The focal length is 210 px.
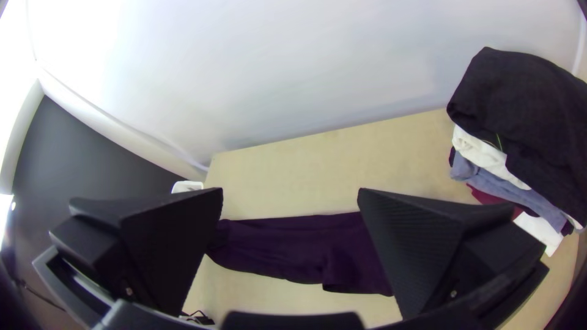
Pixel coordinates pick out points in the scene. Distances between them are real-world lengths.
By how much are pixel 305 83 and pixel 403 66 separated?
24.8 cm

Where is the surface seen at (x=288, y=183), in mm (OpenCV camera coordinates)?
(-14, 115, 557)

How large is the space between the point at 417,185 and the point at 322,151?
0.841ft

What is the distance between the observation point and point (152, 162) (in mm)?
1442

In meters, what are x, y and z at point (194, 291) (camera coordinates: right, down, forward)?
(-0.383, 0.580, 0.581)

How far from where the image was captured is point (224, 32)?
15.98 inches

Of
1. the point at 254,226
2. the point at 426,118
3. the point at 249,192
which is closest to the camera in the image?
the point at 426,118

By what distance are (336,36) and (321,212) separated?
15.04 inches

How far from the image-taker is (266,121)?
70.7 centimetres

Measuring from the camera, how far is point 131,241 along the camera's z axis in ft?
0.133

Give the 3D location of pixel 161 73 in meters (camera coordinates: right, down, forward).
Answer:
(-0.415, -0.211, 0.541)

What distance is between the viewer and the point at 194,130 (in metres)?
0.852

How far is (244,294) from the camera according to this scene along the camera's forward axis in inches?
18.09

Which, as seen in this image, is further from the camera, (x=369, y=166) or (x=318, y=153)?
(x=318, y=153)

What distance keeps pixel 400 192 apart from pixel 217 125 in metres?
0.673

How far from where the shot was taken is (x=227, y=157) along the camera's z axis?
0.821 m

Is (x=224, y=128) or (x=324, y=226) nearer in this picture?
(x=324, y=226)

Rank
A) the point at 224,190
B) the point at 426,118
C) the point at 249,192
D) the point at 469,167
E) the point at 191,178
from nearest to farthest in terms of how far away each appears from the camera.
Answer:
the point at 469,167 → the point at 426,118 → the point at 249,192 → the point at 224,190 → the point at 191,178

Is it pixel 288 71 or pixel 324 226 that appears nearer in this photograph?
pixel 324 226

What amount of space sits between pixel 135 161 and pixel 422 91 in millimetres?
1861

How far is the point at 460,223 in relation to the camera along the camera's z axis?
3.8 cm

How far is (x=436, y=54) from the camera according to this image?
34.8 centimetres

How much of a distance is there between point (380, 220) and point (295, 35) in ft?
1.336
